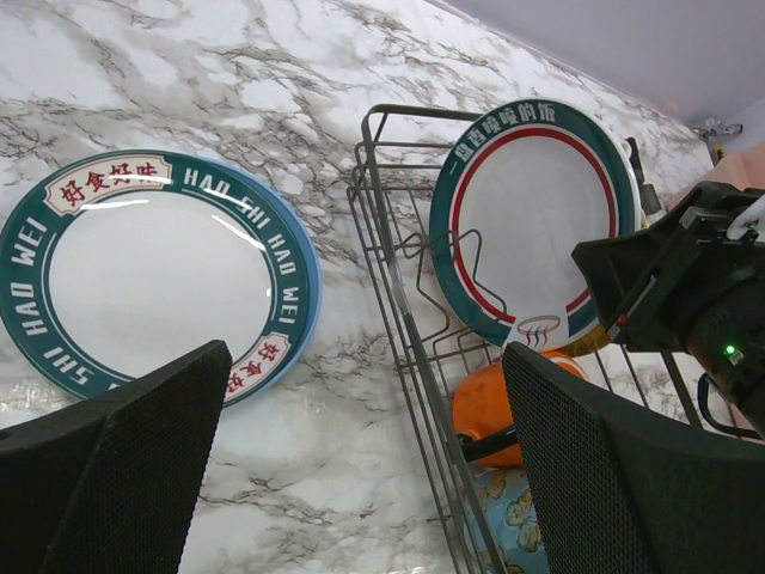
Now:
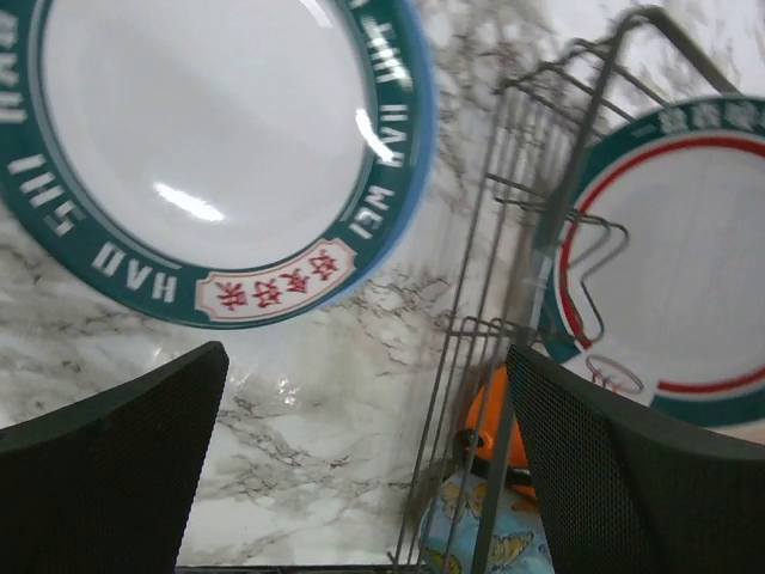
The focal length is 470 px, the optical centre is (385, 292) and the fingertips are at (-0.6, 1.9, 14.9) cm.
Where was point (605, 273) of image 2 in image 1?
[482, 266]
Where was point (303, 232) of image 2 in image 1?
[246, 340]
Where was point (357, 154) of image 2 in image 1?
[266, 276]
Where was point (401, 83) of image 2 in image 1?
[272, 222]
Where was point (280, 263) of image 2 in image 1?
[237, 362]
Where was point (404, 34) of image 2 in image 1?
[259, 196]
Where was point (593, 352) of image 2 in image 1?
[518, 321]
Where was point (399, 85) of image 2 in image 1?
[272, 224]
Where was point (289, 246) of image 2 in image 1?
[241, 350]
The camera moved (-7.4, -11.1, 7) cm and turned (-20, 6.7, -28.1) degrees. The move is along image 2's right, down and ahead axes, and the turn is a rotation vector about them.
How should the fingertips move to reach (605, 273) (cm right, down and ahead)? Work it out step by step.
Same point in image 1: (482, 266)
Lens distortion: small
Without the rotation = (482, 266) rotated by (20, -6.7, 28.1) degrees = (474, 140)
Disparity in y = 140 - 273 = -133 px
Pixels from centre = 140 - 292 = -152 px
Depth = (focal length * move down - pixels from centre * move ahead) / disparity = (470 * (-11.1) - (-152) * 7) / (-133) = (-5217 - (-1064)) / (-133) = -4153 / (-133) = 31.2 cm
Right of the camera ~ 14.8 cm
Down from the camera ~ -1.3 cm
Offset = (right, down, depth) - fingertips = (14.8, -1.3, 31.2) - (-0.6, 1.9, 14.9) = (15.4, -3.2, 16.3) cm
Between the fingers? no
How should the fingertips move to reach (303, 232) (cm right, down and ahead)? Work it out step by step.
Same point in image 1: (246, 340)
Lens distortion: small
Without the rotation = (246, 340) rotated by (20, -6.7, 28.1) degrees = (212, 84)
Disparity in y = 84 - 232 = -148 px
Pixels from centre = 84 - 292 = -208 px
Depth = (focal length * move down - pixels from centre * move ahead) / disparity = (470 * (-11.1) - (-208) * 7) / (-148) = (-5217 - (-1456)) / (-148) = -3761 / (-148) = 25.4 cm
Right of the camera = (x - centre x) * depth / focal length = (303 - 385) * 25.4 / 470 = -4.4 cm
Down from the camera = (y - centre y) * depth / focal length = (232 - 292) * 25.4 / 470 = -3.2 cm
Offset = (right, down, depth) - fingertips = (-4.4, -3.2, 25.4) - (-0.6, 1.9, 14.9) = (-3.8, -5.1, 10.5) cm
Between the fingers? no
